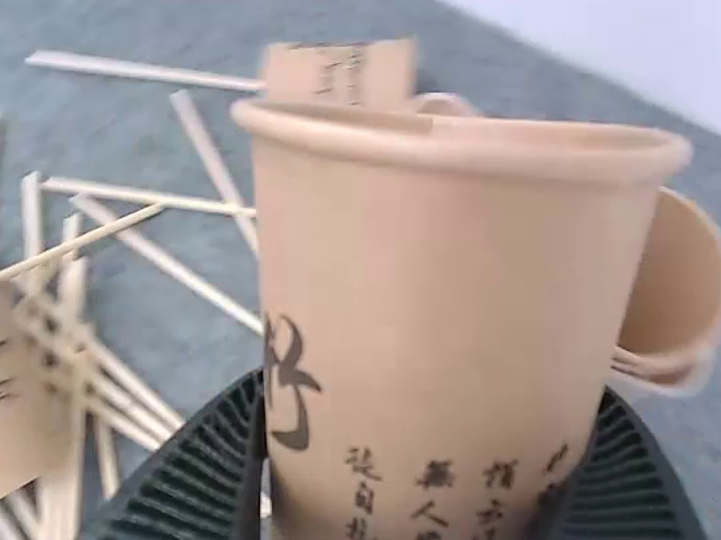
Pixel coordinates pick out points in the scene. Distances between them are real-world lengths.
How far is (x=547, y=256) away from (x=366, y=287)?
0.073 ft

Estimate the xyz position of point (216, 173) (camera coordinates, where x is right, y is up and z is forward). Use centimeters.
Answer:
(-9.1, 6.1, 38.9)

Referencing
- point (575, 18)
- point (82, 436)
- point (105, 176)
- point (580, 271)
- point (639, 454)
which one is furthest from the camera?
point (575, 18)

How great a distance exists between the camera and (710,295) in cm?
22.2

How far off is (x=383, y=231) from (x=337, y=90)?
12.03 inches

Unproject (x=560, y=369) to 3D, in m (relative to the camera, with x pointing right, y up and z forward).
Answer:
(0.028, -0.014, 0.082)

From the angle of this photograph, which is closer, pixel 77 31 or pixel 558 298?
pixel 558 298

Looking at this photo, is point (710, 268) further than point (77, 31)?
No

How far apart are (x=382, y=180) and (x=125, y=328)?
1.016ft

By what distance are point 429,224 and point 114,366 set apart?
0.993ft

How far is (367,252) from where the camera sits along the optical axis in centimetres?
7.3

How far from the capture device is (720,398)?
1.292 ft

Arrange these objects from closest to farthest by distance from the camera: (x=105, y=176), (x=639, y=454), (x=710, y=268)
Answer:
1. (x=639, y=454)
2. (x=710, y=268)
3. (x=105, y=176)

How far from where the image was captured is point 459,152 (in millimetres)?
65

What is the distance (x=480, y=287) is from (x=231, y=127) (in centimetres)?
35.7

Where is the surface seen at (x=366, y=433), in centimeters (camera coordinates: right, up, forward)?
(0.1, -2.3, 8.5)

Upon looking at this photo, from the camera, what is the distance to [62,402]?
324 mm

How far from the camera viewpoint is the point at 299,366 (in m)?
0.088

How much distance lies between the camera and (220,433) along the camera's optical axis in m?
0.106

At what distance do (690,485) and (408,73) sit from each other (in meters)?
0.309

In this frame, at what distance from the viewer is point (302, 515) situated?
3.96 inches

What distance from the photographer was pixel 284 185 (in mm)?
78
